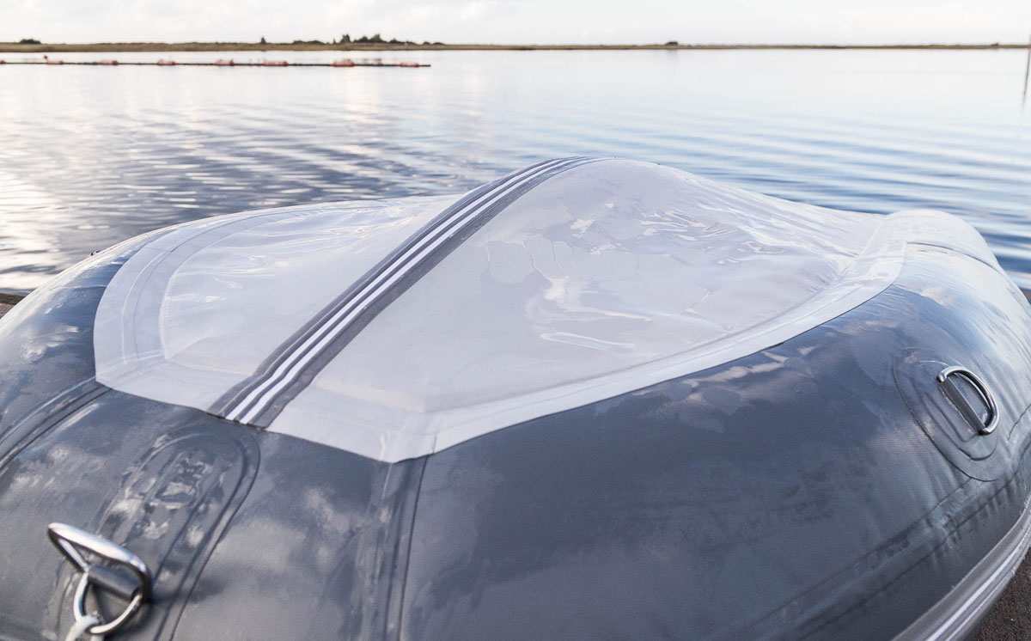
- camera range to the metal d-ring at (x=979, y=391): 30 in
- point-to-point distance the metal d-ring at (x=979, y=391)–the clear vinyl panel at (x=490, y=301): 16 in
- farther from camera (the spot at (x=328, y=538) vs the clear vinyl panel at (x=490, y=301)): the clear vinyl panel at (x=490, y=301)
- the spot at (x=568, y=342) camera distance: 28 in
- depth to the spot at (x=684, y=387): 26 in
